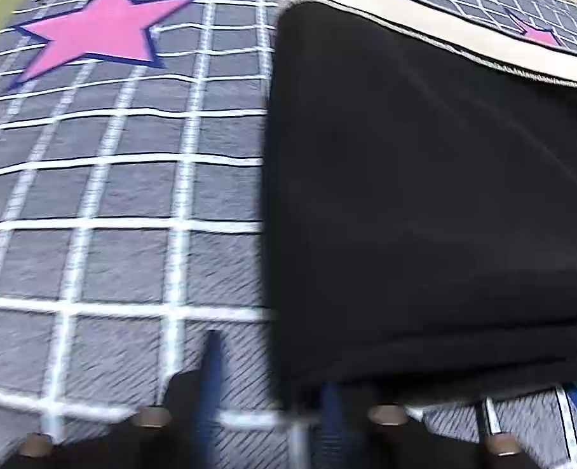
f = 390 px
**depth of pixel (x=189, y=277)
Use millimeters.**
approximately 142 millimeters

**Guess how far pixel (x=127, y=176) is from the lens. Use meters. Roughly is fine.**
approximately 0.17 meters

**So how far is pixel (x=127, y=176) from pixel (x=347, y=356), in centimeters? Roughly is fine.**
approximately 13 centimeters

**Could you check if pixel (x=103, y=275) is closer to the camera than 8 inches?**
yes

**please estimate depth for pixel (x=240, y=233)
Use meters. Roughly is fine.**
approximately 0.16 meters

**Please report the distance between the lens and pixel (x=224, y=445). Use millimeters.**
approximately 109 millimeters

